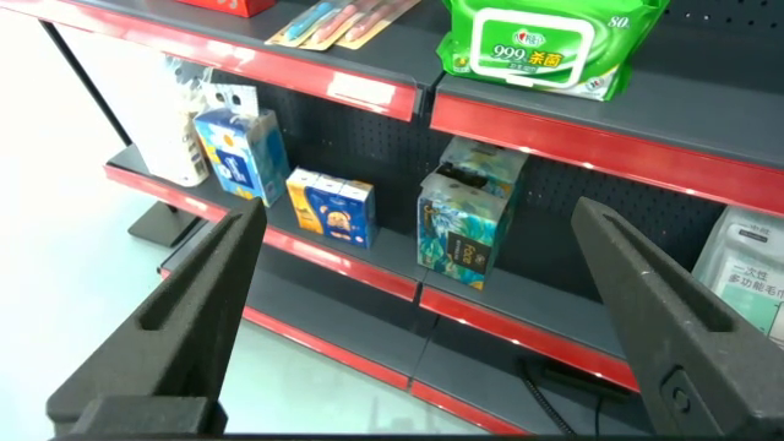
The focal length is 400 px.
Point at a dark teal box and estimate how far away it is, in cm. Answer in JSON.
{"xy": [472, 214], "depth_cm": 60.0}
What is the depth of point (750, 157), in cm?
35.7
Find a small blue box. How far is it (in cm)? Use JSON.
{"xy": [331, 202], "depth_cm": 71.6}
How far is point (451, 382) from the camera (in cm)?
96.3
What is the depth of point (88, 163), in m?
1.702
